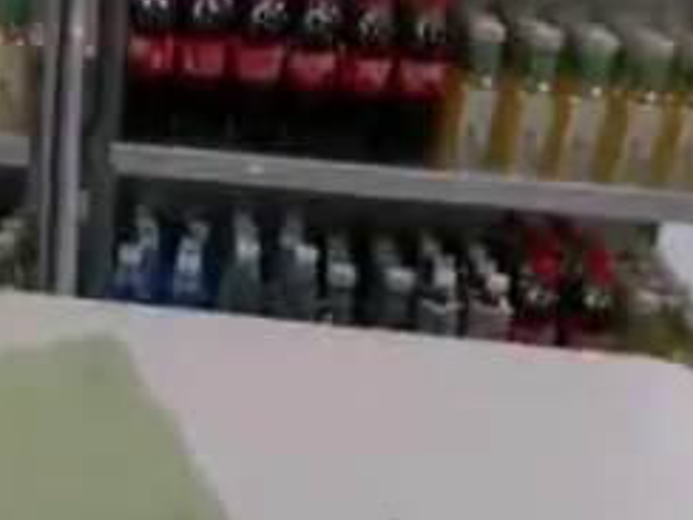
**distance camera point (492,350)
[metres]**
0.597 m

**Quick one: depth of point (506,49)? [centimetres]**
131.6 cm

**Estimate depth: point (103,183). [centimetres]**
124.7 cm

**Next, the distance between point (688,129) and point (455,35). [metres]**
0.326 m

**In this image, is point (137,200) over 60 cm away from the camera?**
yes

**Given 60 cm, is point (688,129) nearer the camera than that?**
no

